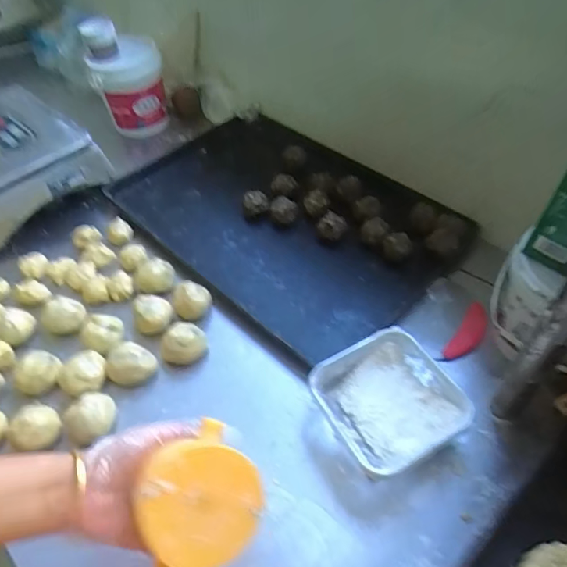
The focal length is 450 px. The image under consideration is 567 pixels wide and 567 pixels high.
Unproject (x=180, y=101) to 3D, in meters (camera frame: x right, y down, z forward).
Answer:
(-0.232, -0.410, 1.012)

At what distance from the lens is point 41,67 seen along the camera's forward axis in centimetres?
121.9

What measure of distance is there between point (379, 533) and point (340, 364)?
0.640 ft

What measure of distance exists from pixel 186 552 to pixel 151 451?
92mm

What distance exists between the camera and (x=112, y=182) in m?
0.876

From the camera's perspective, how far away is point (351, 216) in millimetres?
773

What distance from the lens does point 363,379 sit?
0.604 meters

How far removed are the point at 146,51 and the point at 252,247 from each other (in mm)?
502

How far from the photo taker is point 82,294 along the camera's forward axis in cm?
72.7

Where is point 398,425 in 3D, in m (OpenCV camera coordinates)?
(0.143, 0.176, 0.556)

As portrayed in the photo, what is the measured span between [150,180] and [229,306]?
14.64 inches

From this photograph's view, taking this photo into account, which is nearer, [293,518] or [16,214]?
[293,518]

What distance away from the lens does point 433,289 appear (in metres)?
0.698

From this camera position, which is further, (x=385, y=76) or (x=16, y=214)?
(x=385, y=76)

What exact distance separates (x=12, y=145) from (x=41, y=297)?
0.320 meters

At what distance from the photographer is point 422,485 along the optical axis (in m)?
0.526

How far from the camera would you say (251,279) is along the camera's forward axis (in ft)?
2.434

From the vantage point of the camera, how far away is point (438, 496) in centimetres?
51.6

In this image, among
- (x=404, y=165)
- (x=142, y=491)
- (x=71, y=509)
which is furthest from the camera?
(x=404, y=165)

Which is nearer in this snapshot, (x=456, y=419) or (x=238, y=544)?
(x=238, y=544)

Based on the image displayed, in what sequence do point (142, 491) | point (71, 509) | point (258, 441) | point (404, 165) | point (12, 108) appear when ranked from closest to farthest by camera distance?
point (142, 491)
point (71, 509)
point (258, 441)
point (12, 108)
point (404, 165)

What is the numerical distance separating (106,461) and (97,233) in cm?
50.7

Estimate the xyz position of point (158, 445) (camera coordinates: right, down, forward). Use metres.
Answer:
(-0.111, 0.145, 0.400)
